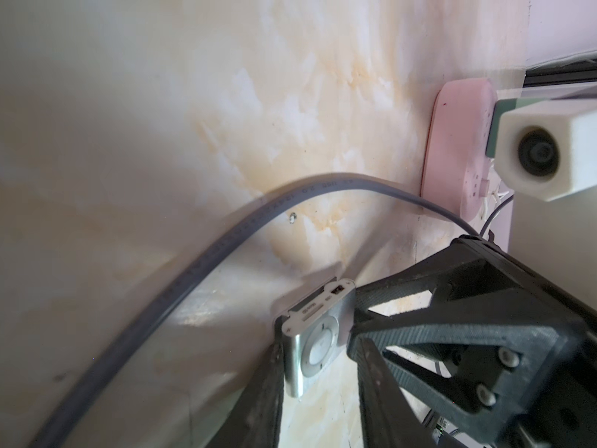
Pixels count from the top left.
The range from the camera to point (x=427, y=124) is 16.4 cm.
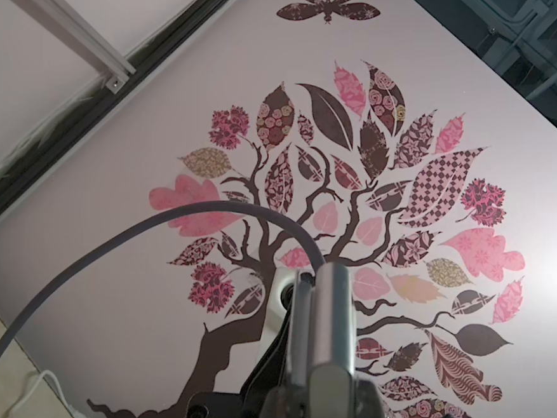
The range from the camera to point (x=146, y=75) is 86.4 cm.
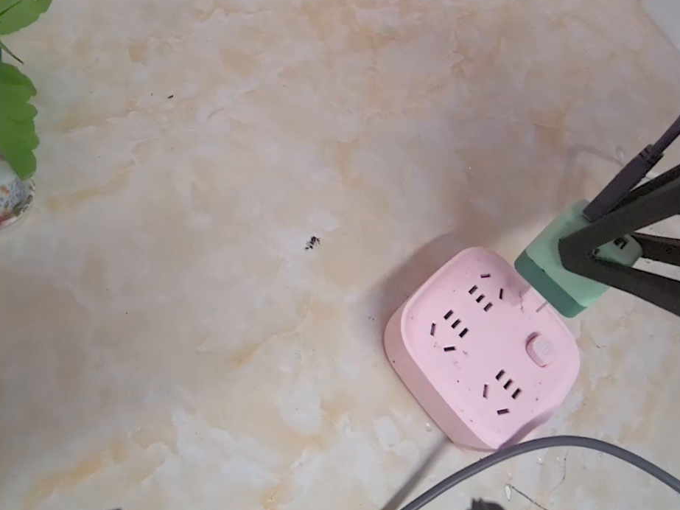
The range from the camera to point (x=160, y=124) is 32.1 cm.
